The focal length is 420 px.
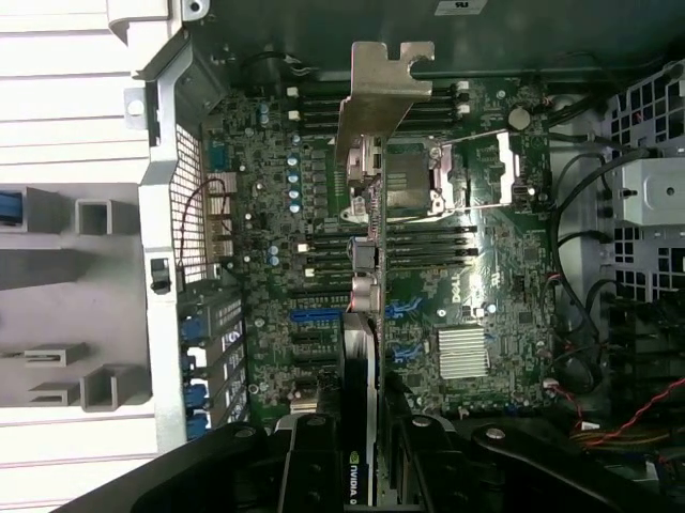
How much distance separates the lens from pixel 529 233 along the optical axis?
38.4 cm

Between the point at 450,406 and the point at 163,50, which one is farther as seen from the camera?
the point at 450,406

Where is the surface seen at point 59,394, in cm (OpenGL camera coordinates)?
(-24.8, -11.8, -36.7)

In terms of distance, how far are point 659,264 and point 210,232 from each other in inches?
14.65

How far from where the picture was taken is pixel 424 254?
1.243 ft

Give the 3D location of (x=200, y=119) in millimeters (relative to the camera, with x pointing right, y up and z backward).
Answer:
(-108, 109, -321)

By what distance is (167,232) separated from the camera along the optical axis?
22.6cm

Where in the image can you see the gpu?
[363, 278]

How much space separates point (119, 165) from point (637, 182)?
433 millimetres

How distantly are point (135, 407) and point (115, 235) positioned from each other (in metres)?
0.164

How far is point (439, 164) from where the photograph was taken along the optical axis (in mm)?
373

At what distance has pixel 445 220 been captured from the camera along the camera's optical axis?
37.9 cm

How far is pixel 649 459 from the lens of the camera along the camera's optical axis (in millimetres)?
311

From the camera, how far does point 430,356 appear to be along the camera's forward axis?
383 mm

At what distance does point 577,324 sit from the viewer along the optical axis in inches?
15.40

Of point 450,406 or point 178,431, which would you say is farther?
point 450,406

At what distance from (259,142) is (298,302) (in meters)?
0.147

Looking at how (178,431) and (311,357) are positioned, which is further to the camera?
(311,357)
